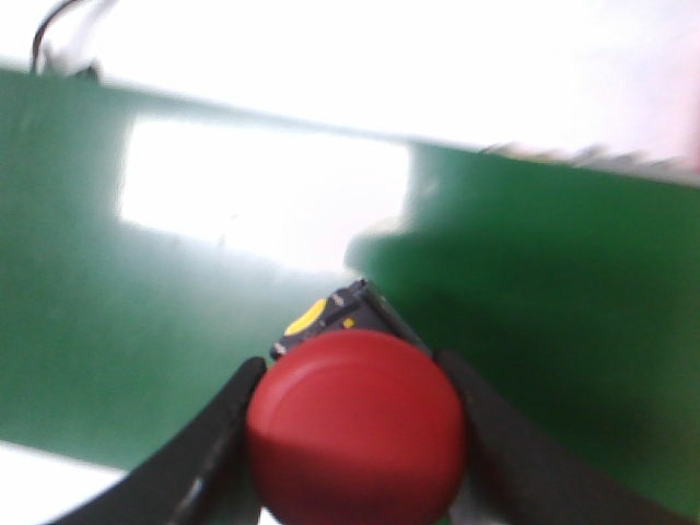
### How much farther from the viewer is the green belt at (165, 329) than the red button at (356, 428)?
approximately 5.2 in

### What's the distance to the spot at pixel (265, 193) from the camera position?
approximately 8.3 in

### Is the spot at pixel (476, 485) farther from the camera than the spot at pixel (509, 206)? True or false?
false

### Distance of the spot at pixel (698, 199) from the lens?
approximately 7.8 in

### distance the green belt at (165, 329) and the red button at (356, 428)
approximately 5.9 in

### How far back from the lens is the spot at pixel (105, 137)?
approximately 8.5 in

### How far would I have to move to get from the spot at pixel (476, 485) to the spot at pixel (698, 199) in a straight line?
approximately 6.5 in

### Tell me if the spot at pixel (493, 230) is nearer to the camera than 5 in. True or false?
false

